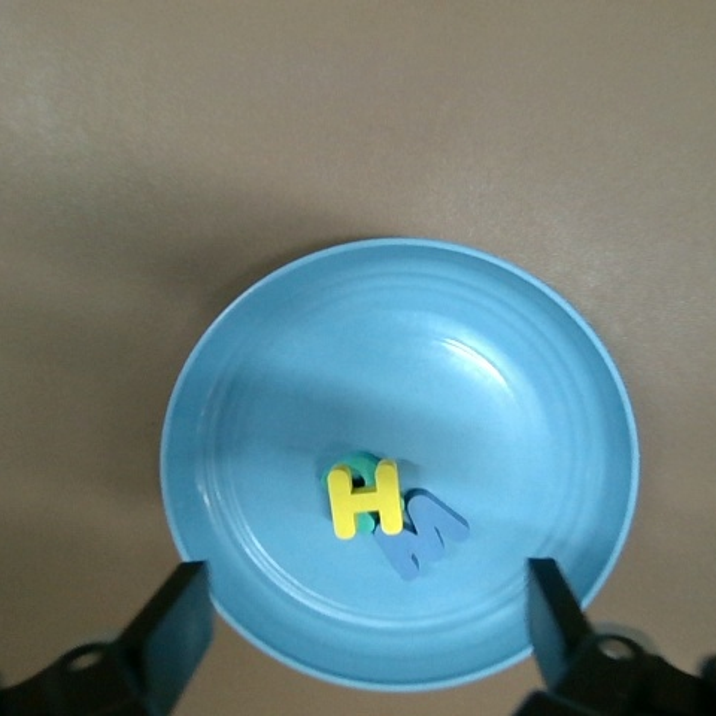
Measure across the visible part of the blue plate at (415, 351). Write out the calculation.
Physical span ≈ 19.7 cm
Opposite edges: (223, 613), (575, 311)
Apparent span = √((575 − 223)² + (613 − 311)²) = 464 px
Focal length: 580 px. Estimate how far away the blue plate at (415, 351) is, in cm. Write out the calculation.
Depth = focal length × physical span ÷ apparent span = 580 × 19.7 ÷ 464 = 24.6 cm
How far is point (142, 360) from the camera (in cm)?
25.5
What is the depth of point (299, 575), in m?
0.26
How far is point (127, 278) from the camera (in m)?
0.25
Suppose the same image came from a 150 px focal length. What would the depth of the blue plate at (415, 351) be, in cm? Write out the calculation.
Depth = focal length × physical span ÷ apparent span = 150 × 19.7 ÷ 464 = 6.4 cm
